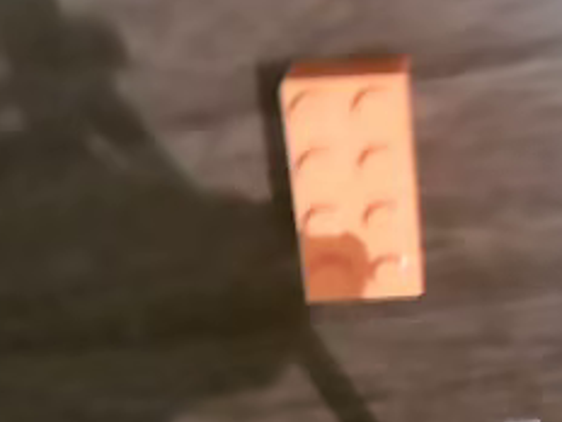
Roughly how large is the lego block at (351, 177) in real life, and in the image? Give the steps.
Actual span ≈ 3.2 cm
Edge pixels: (343, 63), (360, 300)
Span in the image = √((360 − 343)² + (300 − 63)²) = 238 px
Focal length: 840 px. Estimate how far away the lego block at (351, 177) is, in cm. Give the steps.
Depth = focal length × actual span ÷ span in the image = 840 × 3.2 ÷ 238 = 11.3 cm
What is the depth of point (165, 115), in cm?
11.7
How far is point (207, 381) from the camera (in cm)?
13.0
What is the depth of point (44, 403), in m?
0.131
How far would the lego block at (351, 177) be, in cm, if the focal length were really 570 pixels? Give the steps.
Depth = focal length × actual span ÷ span in the image = 570 × 3.2 ÷ 238 = 7.7 cm
